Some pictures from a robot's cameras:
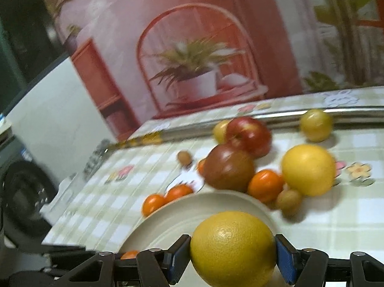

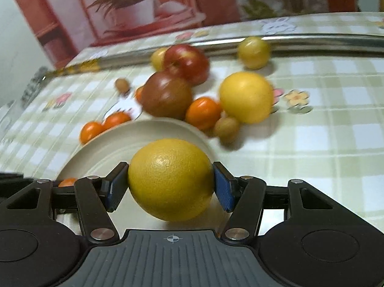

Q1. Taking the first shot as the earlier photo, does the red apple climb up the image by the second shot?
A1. Yes

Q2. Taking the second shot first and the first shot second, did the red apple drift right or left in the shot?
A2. Right

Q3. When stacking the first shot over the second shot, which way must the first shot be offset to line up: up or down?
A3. Up

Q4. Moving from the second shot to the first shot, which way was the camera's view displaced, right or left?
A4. Left

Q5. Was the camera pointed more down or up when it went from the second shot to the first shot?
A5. Up

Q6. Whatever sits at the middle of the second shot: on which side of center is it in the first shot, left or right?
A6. Right

